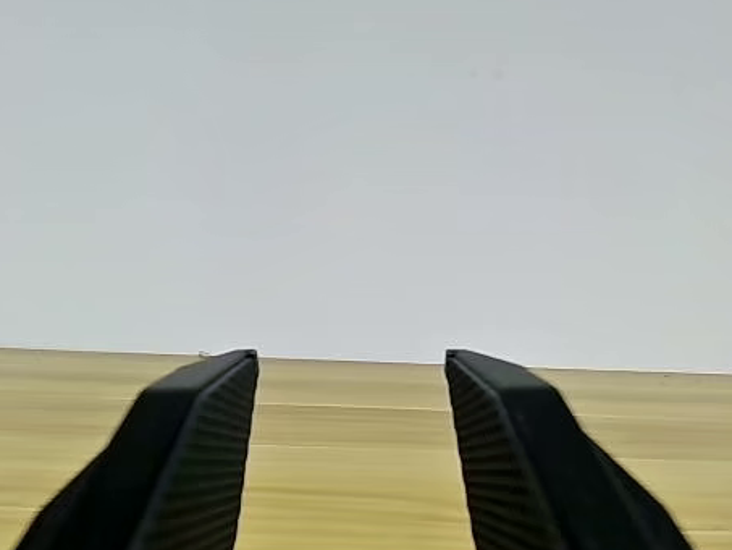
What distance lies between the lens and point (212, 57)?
58.4cm

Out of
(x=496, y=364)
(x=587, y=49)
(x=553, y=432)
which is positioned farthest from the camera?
(x=587, y=49)

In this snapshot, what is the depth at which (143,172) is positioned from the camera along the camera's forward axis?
60.2cm

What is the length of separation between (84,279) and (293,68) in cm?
36.8

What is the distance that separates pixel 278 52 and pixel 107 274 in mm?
342

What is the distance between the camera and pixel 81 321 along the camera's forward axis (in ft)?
2.067

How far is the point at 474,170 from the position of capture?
0.601 m

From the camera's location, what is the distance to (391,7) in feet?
1.892

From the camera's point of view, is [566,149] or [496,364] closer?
[496,364]

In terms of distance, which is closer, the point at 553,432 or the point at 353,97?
the point at 553,432

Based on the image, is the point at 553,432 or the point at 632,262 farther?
the point at 632,262

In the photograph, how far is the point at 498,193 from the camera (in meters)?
0.604

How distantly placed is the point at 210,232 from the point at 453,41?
361 mm

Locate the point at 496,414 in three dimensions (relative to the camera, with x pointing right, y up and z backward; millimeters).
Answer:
(19, -20, -69)

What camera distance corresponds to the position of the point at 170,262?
0.618 metres

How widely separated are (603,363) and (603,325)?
0.168 ft

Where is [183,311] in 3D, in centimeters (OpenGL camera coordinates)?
(-23.6, -4.7, -62.7)

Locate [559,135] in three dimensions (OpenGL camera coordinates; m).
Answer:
(0.226, 0.162, -0.595)

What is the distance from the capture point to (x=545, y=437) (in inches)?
2.53

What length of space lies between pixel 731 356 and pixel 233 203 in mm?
667

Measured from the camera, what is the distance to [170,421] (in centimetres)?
6.5

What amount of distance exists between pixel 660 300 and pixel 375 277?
360 mm

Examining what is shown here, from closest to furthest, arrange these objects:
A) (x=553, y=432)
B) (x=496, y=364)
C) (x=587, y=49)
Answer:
(x=553, y=432)
(x=496, y=364)
(x=587, y=49)
